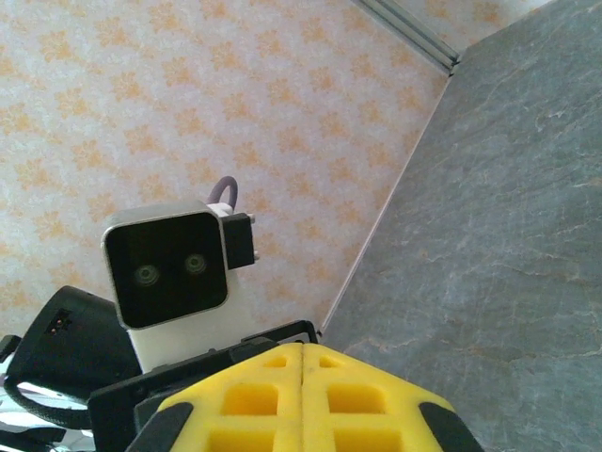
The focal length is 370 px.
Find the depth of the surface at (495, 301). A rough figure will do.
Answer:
40 cm
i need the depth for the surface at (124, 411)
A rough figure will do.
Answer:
13 cm
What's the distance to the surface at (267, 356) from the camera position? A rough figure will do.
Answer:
8 cm
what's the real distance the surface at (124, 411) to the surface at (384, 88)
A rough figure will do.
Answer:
79 cm
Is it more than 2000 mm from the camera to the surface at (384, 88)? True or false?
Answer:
False
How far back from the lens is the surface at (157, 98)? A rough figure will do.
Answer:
68 cm
